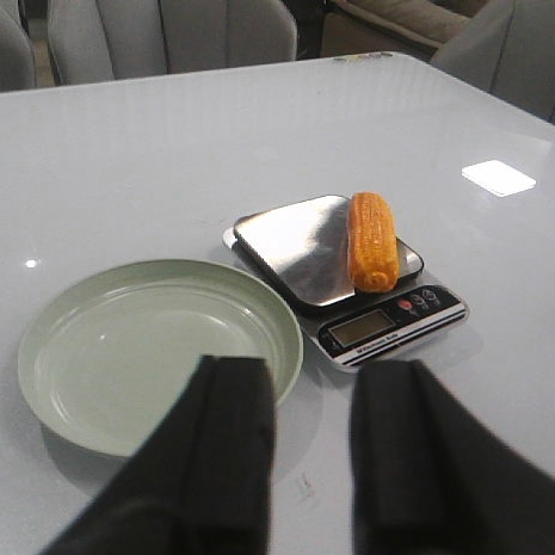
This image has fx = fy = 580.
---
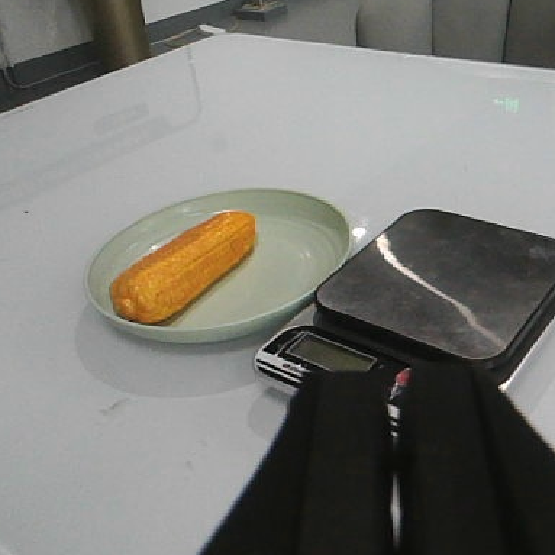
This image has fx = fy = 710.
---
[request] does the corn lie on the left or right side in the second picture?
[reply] left
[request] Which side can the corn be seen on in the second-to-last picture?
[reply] right
